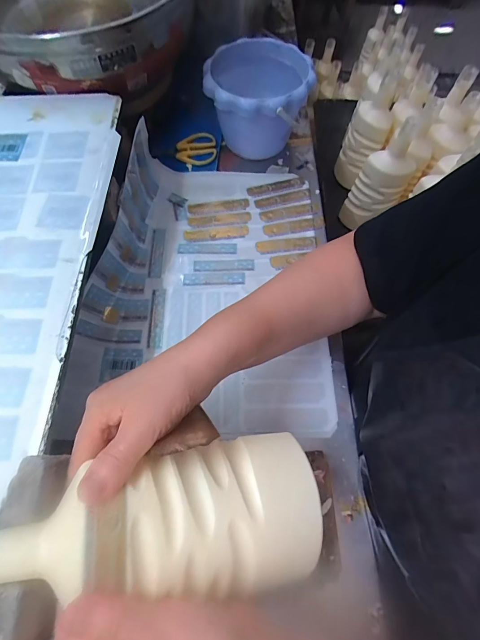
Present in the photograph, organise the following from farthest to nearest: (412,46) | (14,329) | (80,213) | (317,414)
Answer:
(412,46) > (317,414) > (80,213) > (14,329)

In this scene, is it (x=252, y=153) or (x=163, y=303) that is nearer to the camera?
(x=163, y=303)

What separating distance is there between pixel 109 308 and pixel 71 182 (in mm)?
148

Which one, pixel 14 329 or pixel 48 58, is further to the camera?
pixel 48 58

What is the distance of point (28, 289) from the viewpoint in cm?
32.0

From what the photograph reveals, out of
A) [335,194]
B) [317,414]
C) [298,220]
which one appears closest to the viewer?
[317,414]

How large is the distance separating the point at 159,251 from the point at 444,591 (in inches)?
17.83

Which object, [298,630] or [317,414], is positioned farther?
[317,414]

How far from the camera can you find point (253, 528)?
0.237 m

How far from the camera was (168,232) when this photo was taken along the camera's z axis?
501mm

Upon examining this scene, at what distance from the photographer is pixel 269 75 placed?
1.670 ft

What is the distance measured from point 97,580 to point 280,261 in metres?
0.386

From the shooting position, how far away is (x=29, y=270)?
327 mm

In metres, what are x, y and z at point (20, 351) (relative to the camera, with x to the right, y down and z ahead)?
(-0.187, 0.027, 0.295)

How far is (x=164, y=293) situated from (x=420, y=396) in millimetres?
321

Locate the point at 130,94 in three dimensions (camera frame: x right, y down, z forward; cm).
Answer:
(-14.3, -29.4, 45.3)

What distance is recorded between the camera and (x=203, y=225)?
1.651 feet

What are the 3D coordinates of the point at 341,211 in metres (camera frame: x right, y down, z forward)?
(0.238, -0.253, 0.809)

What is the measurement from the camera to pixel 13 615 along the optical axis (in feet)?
0.668

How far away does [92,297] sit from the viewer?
41.1 cm

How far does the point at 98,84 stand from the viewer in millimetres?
419

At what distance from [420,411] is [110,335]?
34.4 centimetres

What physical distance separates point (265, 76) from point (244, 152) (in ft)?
0.349
